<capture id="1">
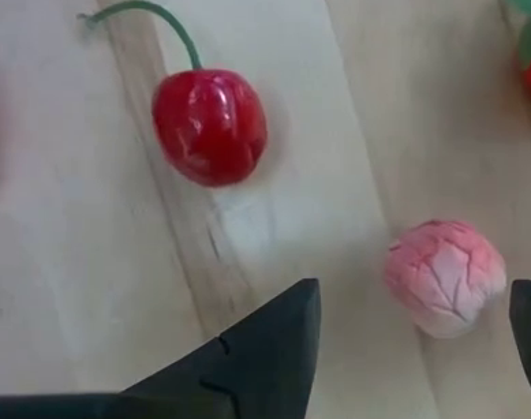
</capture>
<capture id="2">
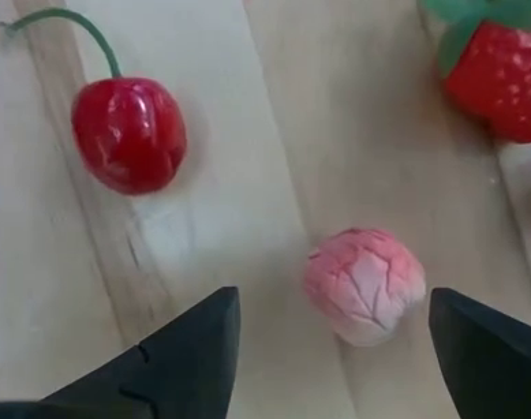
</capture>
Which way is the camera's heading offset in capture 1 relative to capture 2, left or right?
Left.
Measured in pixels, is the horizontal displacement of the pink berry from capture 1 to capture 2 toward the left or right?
Left.
